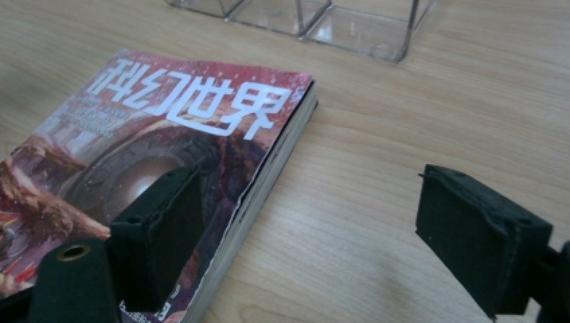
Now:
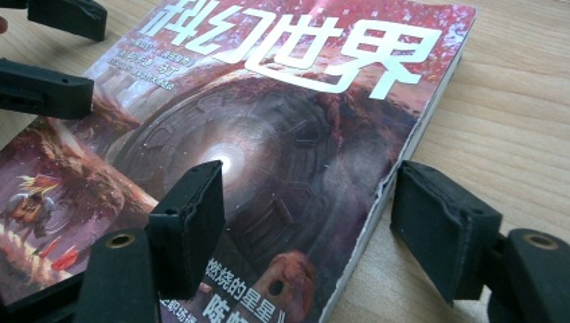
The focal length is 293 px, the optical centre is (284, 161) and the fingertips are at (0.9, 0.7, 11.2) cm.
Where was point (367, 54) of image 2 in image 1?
[247, 107]
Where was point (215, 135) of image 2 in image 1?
[143, 171]
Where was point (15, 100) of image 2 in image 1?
out of view
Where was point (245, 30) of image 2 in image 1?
[168, 89]
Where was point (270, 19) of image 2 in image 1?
[187, 80]
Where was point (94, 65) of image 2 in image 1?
[48, 119]
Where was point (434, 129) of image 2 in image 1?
[296, 156]
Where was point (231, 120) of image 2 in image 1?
[155, 159]
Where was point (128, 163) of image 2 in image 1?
[76, 197]
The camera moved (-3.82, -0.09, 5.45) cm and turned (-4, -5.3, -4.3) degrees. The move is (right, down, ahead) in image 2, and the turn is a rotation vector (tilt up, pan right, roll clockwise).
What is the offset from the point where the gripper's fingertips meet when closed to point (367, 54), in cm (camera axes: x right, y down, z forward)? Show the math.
In image 1: (247, 107)
Lens distortion: small
With the camera's turn undone = (247, 107) rotated by (4, 5.3, 4.3) degrees = (279, 84)
Disparity in x = 279 - 367 = -88 px
Pixels from centre = 279 - 284 = -5 px
Depth = (focal length · move right - pixels from centre · move ahead) / disparity = (293 · (-3.82) - (-5) · 5.45) / (-88) = (-1119.26 - (-27.25)) / (-88) = -1092.01 / (-88) = 12.4 cm
Right of the camera = (x - centre x) · depth / focal length = (367 - 284) · 12.4 / 293 = 3.5 cm
Down from the camera = (y - centre y) · depth / focal length = (54 - 161) · 12.4 / 293 = -4.5 cm
From the fingertips = (right, down, depth) - fingertips = (3.5, -4.5, 12.4) - (0.9, 0.7, 11.2) = (2.6, -5.2, 1.2) cm
Is that point where the fingertips would close? no
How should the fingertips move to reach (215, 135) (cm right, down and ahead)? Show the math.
In image 1: (143, 171)
Lens distortion: small
With the camera's turn undone = (143, 171) rotated by (4, 5.3, 4.3) degrees = (175, 141)
Disparity in x = 175 - 215 = -40 px
Pixels from centre = 175 - 284 = -109 px
Depth = (focal length · move right - pixels from centre · move ahead) / disparity = (293 · (-3.82) - (-109) · 5.45) / (-40) = (-1119.26 - (-594.05)) / (-40) = -525.21 / (-40) = 13.1 cm
Right of the camera = (x - centre x) · depth / focal length = (215 - 284) · 13.1 / 293 = -3.1 cm
Down from the camera = (y - centre y) · depth / focal length = (135 - 161) · 13.1 / 293 = -1.2 cm
From the fingertips = (right, down, depth) - fingertips = (-3.1, -1.2, 13.1) - (0.9, 0.7, 11.2) = (-4.0, -1.9, 1.9) cm
Is that point where the fingertips would close? no
